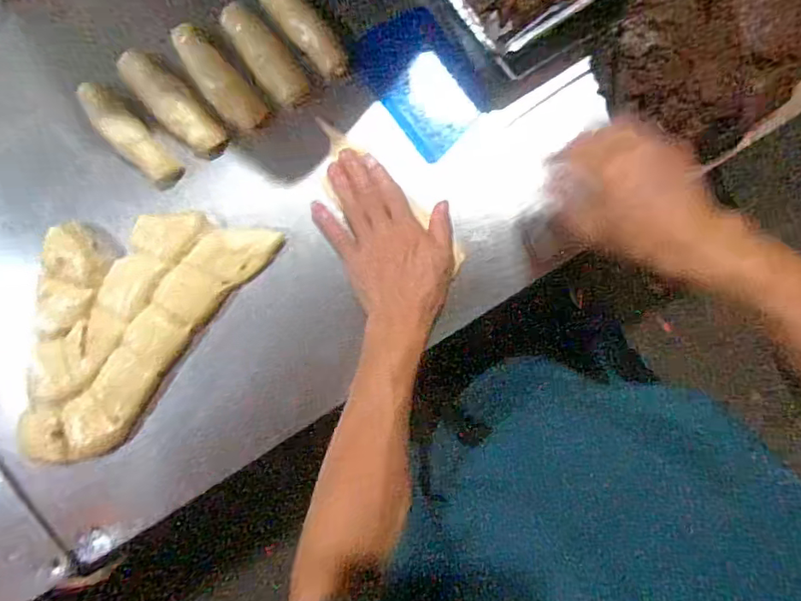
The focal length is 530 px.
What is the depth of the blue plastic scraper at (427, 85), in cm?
49.1
